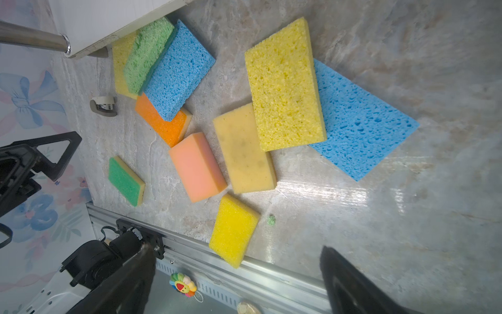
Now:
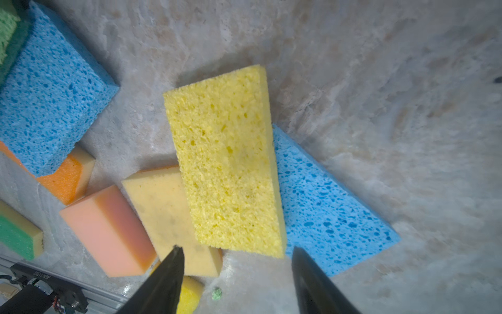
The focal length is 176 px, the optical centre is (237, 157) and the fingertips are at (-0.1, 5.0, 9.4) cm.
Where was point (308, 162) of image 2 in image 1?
[339, 76]
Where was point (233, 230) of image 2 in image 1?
[287, 131]
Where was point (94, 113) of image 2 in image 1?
[200, 77]
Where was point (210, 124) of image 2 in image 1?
[273, 61]
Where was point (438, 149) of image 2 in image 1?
[439, 50]
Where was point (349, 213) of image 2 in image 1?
[374, 109]
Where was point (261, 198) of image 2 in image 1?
[307, 100]
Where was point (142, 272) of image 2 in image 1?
[218, 192]
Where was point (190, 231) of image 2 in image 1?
[255, 148]
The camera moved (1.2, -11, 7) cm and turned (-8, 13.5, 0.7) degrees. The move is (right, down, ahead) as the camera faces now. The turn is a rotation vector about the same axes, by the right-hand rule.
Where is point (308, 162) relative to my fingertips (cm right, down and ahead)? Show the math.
In image 1: (339, 76)
Lens distortion: small, but non-square pixels can throw off triangulation
Depth by eye ≈ 12.2 cm
Right of the camera = (x - centre x) × depth / focal length = (308 - 237) × 12.2 / 176 = 4.9 cm
Down from the camera = (y - centre y) × depth / focal length = (162 - 157) × 12.2 / 176 = 0.3 cm
From the fingertips = (right, down, depth) - fingertips = (4.9, 0.3, 12.2) - (-0.1, 5.0, 9.4) = (5.0, -4.7, 2.8) cm
Is that point where the fingertips would close? no
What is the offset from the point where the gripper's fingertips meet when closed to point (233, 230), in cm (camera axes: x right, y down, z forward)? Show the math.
In image 1: (287, 131)
Lens distortion: small
With the camera's turn undone = (287, 131) rotated by (8, -13.5, -0.7) degrees = (245, 106)
Shift in y = 106 - 230 = -124 px
Pixels from centre = 106 - 157 = -51 px
Depth = (focal length × move down - pixels from centre × move ahead) / shift = (176 × (-11) - (-51) × 7) / (-124) = (-1936 - (-357)) / (-124) = -1579 / (-124) = 12.7 cm
Right of the camera ≈ -0.3 cm
Down from the camera ≈ 5.0 cm
From the fingertips = (right, down, depth) - fingertips = (-0.3, 5.0, 12.7) - (-0.1, 5.0, 9.4) = (-0.2, 0.0, 3.3) cm
Is that point where the fingertips would close? no
